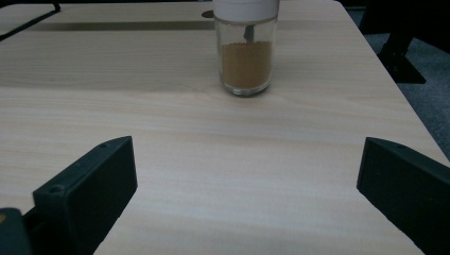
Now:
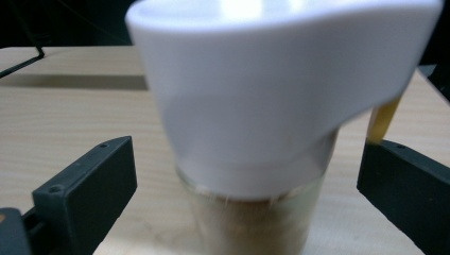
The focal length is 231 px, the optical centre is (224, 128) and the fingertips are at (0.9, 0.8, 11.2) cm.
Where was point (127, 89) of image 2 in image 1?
[147, 30]
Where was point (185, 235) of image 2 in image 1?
[211, 86]
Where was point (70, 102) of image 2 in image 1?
[107, 38]
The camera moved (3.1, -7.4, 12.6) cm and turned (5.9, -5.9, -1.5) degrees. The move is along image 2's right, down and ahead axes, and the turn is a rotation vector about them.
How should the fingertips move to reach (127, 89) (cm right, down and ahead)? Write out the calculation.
Match in image 1: (147, 30)
Lens distortion: small
With the camera's turn undone = (147, 30) rotated by (-5.9, 5.9, 1.5) degrees = (177, 58)
Disparity in x = 177 - 127 = 50 px
Pixels from centre = 177 - 224 = -47 px
Depth = (focal length * move right - pixels from centre * move ahead) / disparity = (231 * 3.1 - (-47) * 12.6) / 50 = (716.1 - (-592.2)) / 50 = 1308.3 / 50 = 26.2 cm
Right of the camera = (x - centre x) * depth / focal length = (127 - 224) * 26.2 / 231 = -11.0 cm
Down from the camera = (y - centre y) * depth / focal length = (89 - 128) * 26.2 / 231 = -4.4 cm
Offset = (right, down, depth) - fingertips = (-11.0, -4.4, 26.2) - (0.9, 0.8, 11.2) = (-11.9, -5.2, 15.0) cm
Would closing now pinch that exact spot? no
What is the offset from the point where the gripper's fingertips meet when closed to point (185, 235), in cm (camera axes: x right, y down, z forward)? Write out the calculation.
Match in image 1: (211, 86)
Lens distortion: small
With the camera's turn undone = (211, 86) rotated by (-5.9, 5.9, 1.5) degrees = (236, 110)
Disparity in y = 110 - 235 = -125 px
Pixels from centre = 110 - 128 = -18 px
Depth = (focal length * move down - pixels from centre * move ahead) / disparity = (231 * (-7.4) - (-18) * 12.6) / (-125) = (-1709.4 - (-226.8)) / (-125) = -1482.6 / (-125) = 11.9 cm
Right of the camera = (x - centre x) * depth / focal length = (185 - 224) * 11.9 / 231 = -2.0 cm
Down from the camera = (y - centre y) * depth / focal length = (235 - 128) * 11.9 / 231 = 5.5 cm
Offset = (right, down, depth) - fingertips = (-2.0, 5.5, 11.9) - (0.9, 0.8, 11.2) = (-2.9, 4.7, 0.7) cm
Would closing now pinch that exact spot? no
